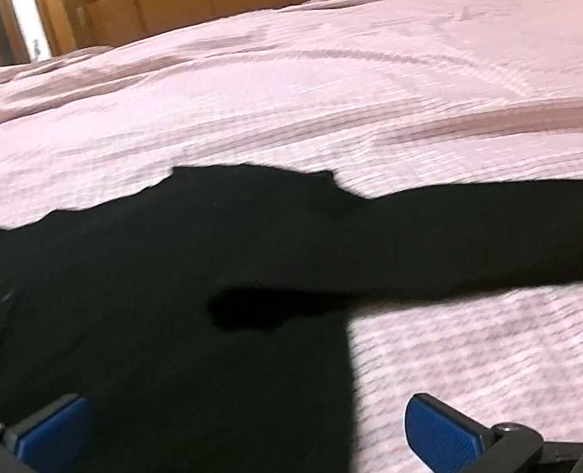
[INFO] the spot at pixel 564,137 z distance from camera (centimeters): 42.1
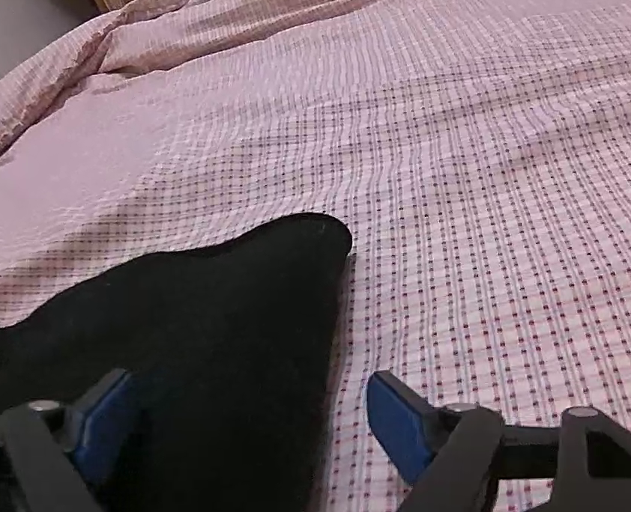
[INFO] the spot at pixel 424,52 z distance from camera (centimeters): 49.9
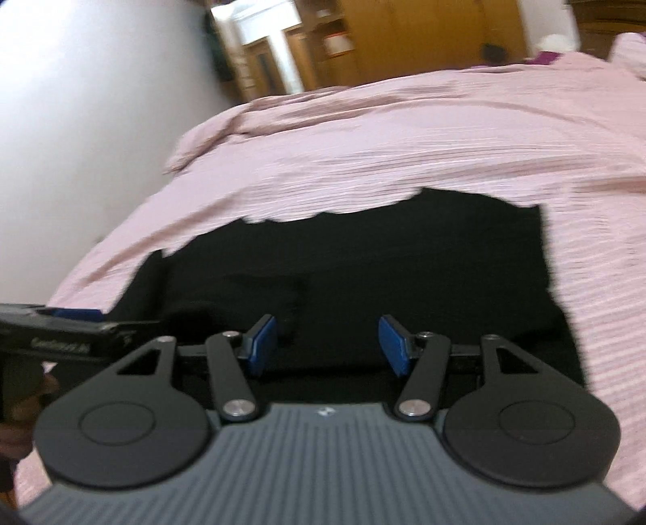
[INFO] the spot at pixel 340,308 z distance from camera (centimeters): 24.2
